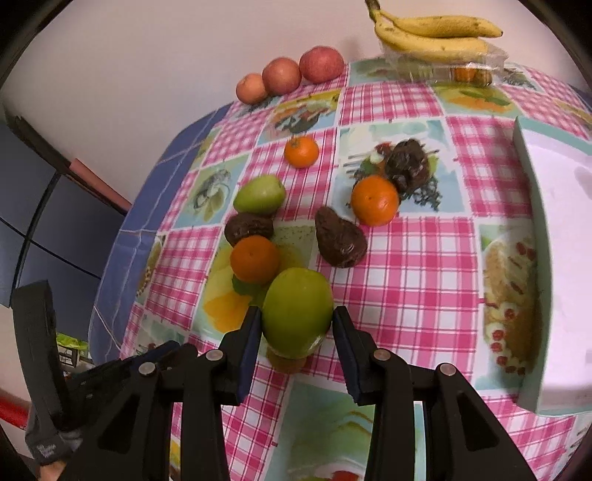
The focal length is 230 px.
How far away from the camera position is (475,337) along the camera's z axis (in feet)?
0.326

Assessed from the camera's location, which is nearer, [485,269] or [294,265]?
[485,269]

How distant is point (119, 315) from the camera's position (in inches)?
11.87

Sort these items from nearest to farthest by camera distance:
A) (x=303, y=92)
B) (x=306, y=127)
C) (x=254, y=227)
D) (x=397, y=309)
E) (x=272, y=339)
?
(x=272, y=339)
(x=397, y=309)
(x=254, y=227)
(x=306, y=127)
(x=303, y=92)

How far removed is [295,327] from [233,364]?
0.127 feet

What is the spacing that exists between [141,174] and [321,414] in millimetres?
1179

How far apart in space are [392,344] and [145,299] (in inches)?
12.39

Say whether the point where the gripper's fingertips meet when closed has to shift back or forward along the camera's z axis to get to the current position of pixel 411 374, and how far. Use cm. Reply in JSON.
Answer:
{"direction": "back", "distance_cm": 6.3}

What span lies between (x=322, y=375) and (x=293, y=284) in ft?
0.240

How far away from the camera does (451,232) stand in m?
0.133

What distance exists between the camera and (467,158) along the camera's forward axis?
0.471 ft

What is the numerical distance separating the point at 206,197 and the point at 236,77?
0.352m

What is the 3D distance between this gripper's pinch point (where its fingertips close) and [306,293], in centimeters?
2.9

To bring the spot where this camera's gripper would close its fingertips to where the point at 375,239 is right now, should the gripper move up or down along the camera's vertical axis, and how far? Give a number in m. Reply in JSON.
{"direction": "up", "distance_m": 0.048}

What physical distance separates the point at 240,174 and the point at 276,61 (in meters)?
0.247

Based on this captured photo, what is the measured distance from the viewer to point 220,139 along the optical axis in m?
0.360

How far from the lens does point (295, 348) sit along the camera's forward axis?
105 millimetres

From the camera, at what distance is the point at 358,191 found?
15.1cm

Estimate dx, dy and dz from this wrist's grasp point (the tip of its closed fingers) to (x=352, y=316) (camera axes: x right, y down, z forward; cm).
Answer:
(3.7, 0.5, 1.6)

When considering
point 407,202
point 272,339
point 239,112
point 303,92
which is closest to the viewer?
point 272,339

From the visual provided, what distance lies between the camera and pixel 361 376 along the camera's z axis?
2.66 inches

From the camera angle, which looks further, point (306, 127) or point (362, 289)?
point (306, 127)

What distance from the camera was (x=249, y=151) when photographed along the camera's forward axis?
29.2 centimetres

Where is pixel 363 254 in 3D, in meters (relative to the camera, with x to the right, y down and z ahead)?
(0.045, 0.000, 0.145)

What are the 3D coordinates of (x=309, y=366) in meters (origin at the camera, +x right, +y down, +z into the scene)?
(0.010, 0.077, 0.142)

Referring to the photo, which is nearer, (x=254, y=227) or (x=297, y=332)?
(x=297, y=332)

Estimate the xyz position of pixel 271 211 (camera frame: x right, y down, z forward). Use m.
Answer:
(-0.021, -0.039, 0.204)
